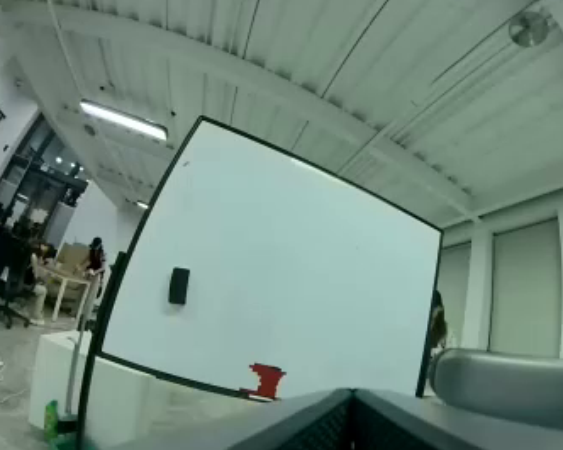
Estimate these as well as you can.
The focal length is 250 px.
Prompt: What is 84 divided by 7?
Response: 12

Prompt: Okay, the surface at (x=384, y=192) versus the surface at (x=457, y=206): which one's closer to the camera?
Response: surface at (x=457, y=206)

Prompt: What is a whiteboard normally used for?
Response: It is used for writing or drawing with markers that can be wiped off.

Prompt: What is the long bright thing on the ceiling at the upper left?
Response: A ceiling light

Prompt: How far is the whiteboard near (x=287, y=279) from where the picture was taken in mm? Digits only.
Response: 824

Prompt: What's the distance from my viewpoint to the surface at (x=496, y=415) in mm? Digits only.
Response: 44

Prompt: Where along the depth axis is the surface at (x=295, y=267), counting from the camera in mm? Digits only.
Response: 842

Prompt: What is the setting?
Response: It is an indoor, office-like space with a pale ribbed ceiling.

